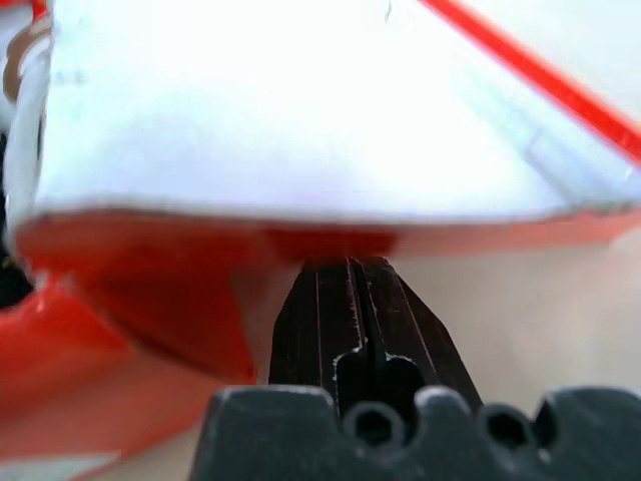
Q1. Tell me how far into the scene pixel (204, 213) sits, measured from the camera. Tell me briefly.
A1. The image puts pixel (204, 213) at a depth of 74 millimetres.

Q2. What's the range from the camera to pixel (85, 198)? Tell me briefly.
A2. Looking through the camera, pixel (85, 198) is about 64 millimetres away.

Q3. Along the viewing direction, how far away is pixel (112, 200)? Answer in a sentence.
A3. In this image, the depth of pixel (112, 200) is roughly 66 millimetres.

Q4. At what distance from the camera does pixel (66, 154) appear? Answer in a sentence.
A4. In this image, the depth of pixel (66, 154) is roughly 68 millimetres.

Q5. Looking at this photo, what's the depth of pixel (75, 214)? Answer in a sentence.
A5. As far as I can tell, pixel (75, 214) is 64 millimetres from the camera.

Q6. distance from camera to pixel (368, 345)? Answer in a sentence.
A6. From where the picture was taken, pixel (368, 345) is about 64 millimetres away.

Q7. distance from camera to pixel (179, 241)? Answer in a sentence.
A7. Seen from the camera, pixel (179, 241) lies at a depth of 75 millimetres.

